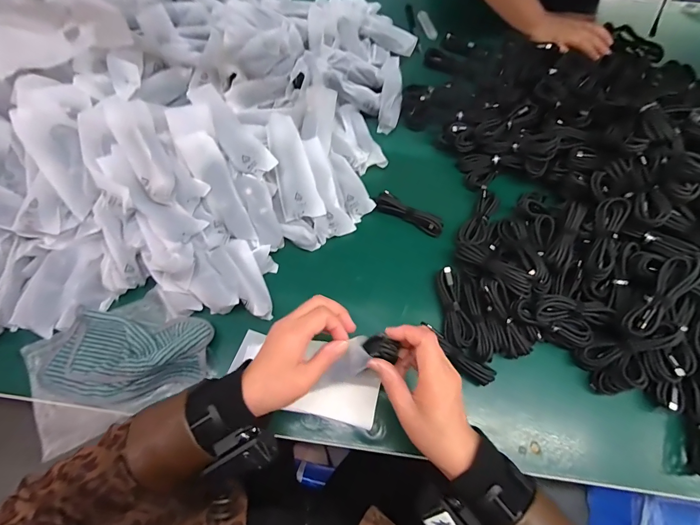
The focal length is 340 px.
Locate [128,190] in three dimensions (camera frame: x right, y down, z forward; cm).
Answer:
(-28.0, -9.1, 43.1)

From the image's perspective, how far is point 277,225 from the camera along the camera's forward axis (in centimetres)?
50.1

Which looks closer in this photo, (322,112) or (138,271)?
(138,271)

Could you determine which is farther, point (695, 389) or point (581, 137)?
point (581, 137)

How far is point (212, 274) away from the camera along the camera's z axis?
1.482 feet

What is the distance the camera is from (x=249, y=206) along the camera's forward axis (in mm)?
479

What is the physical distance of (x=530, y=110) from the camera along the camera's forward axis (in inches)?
21.56

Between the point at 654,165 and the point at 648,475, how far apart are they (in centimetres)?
38.4

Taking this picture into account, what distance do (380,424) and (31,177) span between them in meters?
0.55

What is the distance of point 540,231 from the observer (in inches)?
19.00

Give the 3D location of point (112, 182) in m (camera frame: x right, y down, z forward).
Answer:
(-0.307, -0.103, 0.439)

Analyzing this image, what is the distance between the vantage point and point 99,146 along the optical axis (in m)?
0.44

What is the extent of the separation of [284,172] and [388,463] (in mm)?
451

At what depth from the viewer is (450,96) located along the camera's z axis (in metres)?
0.62

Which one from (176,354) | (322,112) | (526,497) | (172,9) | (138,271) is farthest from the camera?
(172,9)

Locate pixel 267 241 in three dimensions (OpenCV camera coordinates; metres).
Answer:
(-0.120, -0.030, 0.492)

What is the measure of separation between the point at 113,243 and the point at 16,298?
144 millimetres

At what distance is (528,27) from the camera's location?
0.69 meters

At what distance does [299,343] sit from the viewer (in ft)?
1.03

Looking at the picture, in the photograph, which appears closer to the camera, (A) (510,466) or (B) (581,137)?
(A) (510,466)

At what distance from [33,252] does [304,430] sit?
0.44 meters

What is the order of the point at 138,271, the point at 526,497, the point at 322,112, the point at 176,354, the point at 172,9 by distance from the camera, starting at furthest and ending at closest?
the point at 172,9 > the point at 322,112 > the point at 138,271 > the point at 176,354 > the point at 526,497

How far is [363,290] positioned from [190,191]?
283 millimetres
